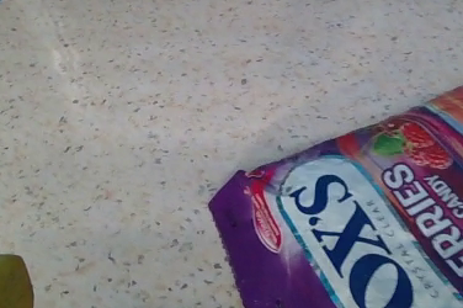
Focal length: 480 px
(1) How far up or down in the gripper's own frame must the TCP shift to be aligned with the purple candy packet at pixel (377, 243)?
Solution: Down by 4.0 cm
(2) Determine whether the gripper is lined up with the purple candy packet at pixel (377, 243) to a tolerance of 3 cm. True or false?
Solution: False
